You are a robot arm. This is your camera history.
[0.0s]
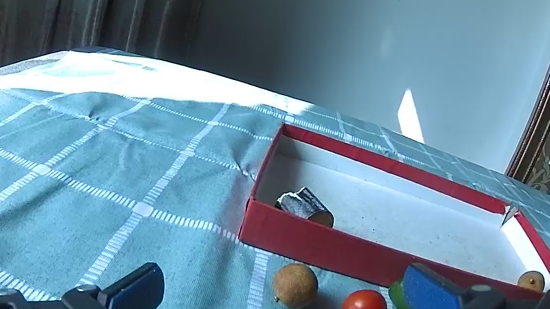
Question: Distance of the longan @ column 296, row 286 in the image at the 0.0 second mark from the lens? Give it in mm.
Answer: About 192 millimetres

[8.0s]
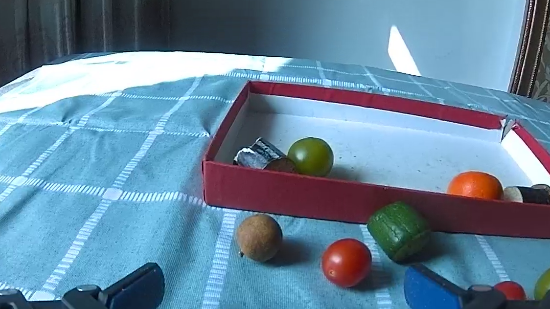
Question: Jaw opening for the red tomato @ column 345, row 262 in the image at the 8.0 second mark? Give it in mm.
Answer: About 27 millimetres

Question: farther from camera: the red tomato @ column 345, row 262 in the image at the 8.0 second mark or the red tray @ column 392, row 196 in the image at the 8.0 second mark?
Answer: The red tray

